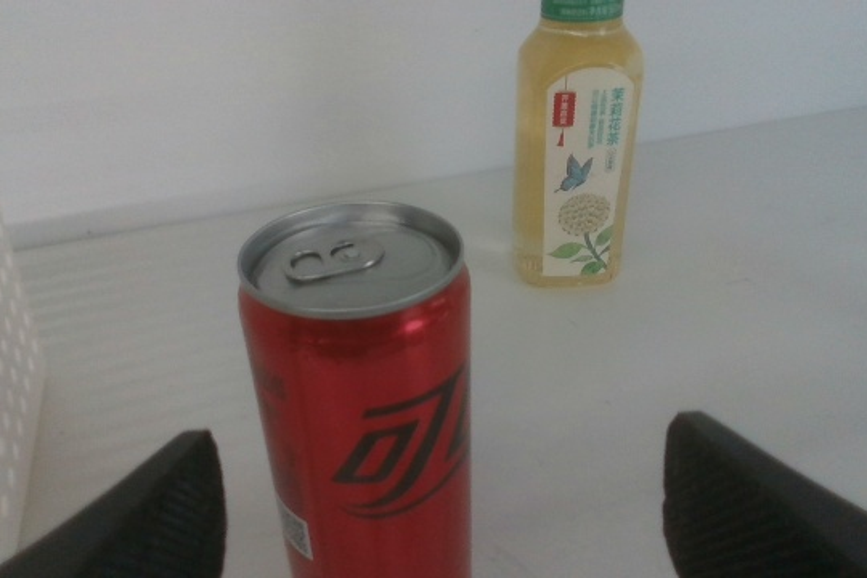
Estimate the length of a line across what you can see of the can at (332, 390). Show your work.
Actual size ≈ 5.3 cm
Endpoints: (256, 390), (468, 390)
Apparent size = 468 - 256 = 212 px
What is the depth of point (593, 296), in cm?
42.4
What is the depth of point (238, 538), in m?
0.283
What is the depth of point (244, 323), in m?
0.171
